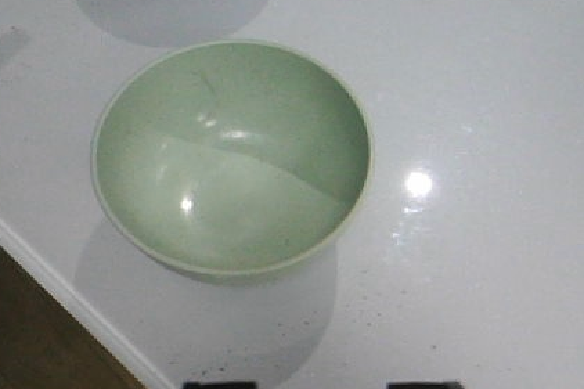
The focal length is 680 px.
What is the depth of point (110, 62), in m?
0.423
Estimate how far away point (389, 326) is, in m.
0.353
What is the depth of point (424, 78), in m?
0.426
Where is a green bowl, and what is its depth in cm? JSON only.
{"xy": [233, 146], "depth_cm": 38.8}
